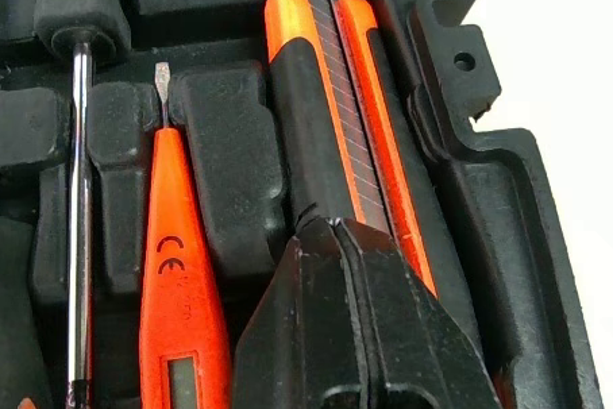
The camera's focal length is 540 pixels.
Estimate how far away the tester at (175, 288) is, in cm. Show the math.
True size ≈ 1.5 cm
Edges: (142, 288), (216, 288)
Size in pixels = 216 - 142 = 74 px
Depth = focal length × true size / size in pixels = 540 × 1.5 / 74 = 10.9 cm
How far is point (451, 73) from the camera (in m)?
0.116
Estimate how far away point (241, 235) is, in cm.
11.0
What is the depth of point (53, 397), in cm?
10.6
